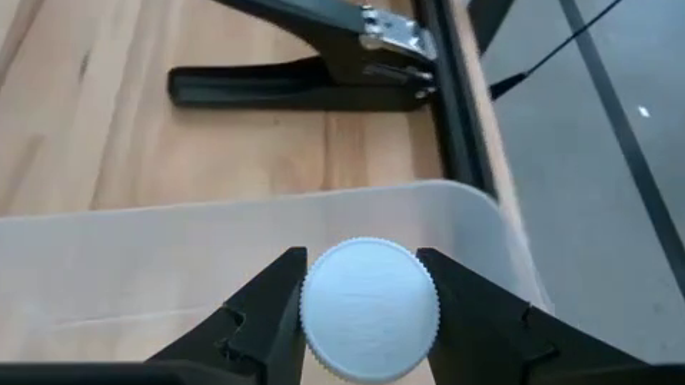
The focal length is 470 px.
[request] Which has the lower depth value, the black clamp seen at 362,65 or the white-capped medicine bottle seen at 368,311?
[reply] white-capped medicine bottle
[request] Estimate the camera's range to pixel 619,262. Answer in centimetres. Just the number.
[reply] 123.7
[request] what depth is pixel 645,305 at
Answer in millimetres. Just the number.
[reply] 1188
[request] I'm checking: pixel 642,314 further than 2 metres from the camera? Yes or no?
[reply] no
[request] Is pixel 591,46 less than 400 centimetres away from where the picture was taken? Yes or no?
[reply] yes
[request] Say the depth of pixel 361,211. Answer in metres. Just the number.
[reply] 0.160
